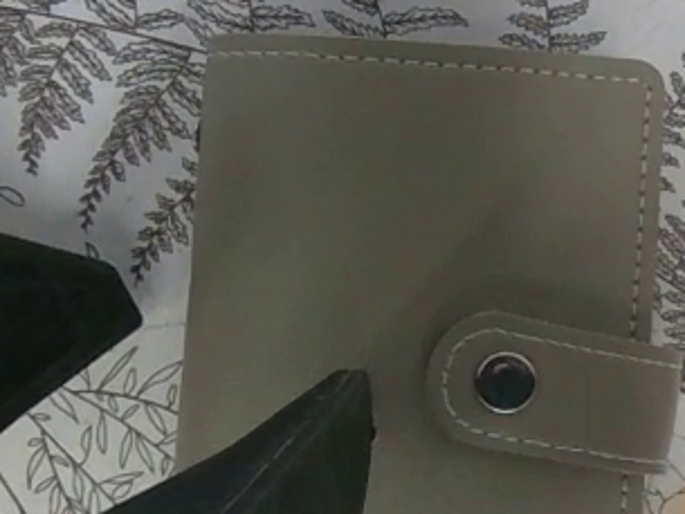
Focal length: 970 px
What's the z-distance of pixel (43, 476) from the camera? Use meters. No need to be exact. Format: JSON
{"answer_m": 0.18}
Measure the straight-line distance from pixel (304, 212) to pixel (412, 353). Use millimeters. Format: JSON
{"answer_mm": 28}
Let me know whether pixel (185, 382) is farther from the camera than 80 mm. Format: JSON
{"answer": true}
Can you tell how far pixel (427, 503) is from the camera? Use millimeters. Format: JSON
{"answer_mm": 156}
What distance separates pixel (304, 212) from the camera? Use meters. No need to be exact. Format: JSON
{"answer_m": 0.16}
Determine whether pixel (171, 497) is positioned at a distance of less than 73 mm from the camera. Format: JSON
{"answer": false}
